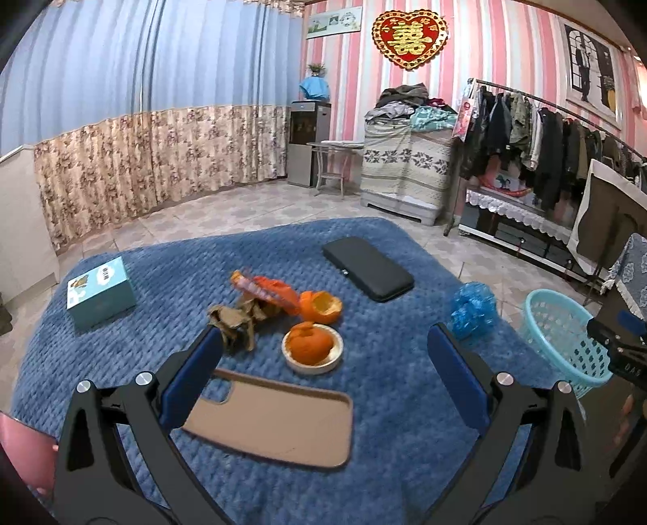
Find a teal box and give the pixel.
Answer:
[101,292]

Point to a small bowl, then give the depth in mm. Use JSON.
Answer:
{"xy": [313, 370], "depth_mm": 224}

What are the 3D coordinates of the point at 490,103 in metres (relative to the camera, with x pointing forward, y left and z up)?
(1.297, -1.261, 1.166)

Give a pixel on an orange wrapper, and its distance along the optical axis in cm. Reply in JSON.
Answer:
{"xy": [262, 291], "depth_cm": 27.5}

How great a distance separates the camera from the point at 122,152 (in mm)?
1453

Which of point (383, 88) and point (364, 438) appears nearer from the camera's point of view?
point (364, 438)

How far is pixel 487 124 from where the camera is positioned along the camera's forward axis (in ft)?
4.432

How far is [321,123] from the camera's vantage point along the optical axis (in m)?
2.562

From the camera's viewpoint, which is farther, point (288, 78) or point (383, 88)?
point (288, 78)

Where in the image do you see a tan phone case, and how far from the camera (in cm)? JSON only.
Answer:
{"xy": [278, 424], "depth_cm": 17.9}

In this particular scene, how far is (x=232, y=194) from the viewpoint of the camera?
247.9cm

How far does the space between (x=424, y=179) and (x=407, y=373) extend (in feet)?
6.475

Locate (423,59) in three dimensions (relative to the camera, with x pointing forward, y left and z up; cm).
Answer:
(175.6, -100.2, 197.9)

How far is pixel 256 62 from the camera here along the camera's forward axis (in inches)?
81.33

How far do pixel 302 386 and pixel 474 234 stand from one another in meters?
2.204

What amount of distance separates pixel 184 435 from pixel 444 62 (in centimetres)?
285.9

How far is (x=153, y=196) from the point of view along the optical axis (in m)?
1.897

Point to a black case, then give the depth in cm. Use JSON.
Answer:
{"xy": [368, 268], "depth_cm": 38.1}

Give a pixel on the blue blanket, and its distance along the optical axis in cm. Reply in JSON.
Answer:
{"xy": [121, 363], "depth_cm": 19.6}

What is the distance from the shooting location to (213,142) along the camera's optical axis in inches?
87.00

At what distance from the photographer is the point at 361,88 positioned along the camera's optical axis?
2285 mm

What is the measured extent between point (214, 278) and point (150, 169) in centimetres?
215.2

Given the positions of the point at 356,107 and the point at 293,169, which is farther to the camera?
the point at 293,169
